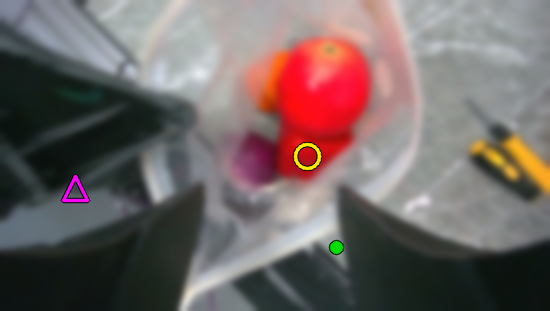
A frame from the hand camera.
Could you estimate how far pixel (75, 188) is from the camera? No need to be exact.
The estimated depth of pixel (75, 188) from the camera is 13 centimetres.
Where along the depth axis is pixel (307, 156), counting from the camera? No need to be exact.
From the viewpoint of this photo, pixel (307, 156) is 27 centimetres away.
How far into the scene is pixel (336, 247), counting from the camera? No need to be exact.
From where the picture was taken, pixel (336, 247) is about 35 centimetres away.
